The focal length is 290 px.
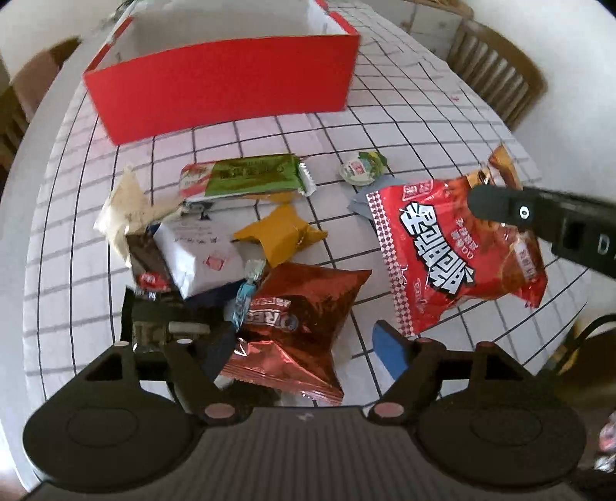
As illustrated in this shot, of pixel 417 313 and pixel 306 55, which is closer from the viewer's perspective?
pixel 417 313

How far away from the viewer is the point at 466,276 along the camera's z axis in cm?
13.9

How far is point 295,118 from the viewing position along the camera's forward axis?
0.980 ft

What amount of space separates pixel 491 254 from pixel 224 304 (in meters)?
0.174

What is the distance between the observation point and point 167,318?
17.1 centimetres

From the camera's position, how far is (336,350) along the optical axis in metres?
0.202

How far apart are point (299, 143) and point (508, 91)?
99.0 centimetres

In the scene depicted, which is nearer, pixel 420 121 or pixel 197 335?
pixel 197 335

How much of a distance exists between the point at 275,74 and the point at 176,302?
22.6 cm

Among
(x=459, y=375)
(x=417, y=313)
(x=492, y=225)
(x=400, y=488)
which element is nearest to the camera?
(x=400, y=488)

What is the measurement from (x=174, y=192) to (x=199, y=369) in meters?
0.212

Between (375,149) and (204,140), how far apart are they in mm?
183

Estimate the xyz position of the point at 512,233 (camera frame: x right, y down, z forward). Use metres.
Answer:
(0.108, -0.012, 0.121)

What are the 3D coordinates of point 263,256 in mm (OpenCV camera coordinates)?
(-32, -1, 223)

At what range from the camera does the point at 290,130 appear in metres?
0.290

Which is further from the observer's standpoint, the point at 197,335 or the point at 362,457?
the point at 197,335

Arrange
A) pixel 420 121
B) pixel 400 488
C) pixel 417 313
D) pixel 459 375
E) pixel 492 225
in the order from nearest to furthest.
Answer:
pixel 400 488 → pixel 459 375 → pixel 492 225 → pixel 417 313 → pixel 420 121

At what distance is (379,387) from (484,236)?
0.425 ft

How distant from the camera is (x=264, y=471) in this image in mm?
41

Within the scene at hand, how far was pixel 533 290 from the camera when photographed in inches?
4.57

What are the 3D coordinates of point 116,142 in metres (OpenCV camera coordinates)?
(-0.215, -0.131, 0.259)

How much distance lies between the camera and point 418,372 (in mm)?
75

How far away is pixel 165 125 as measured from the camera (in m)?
0.265
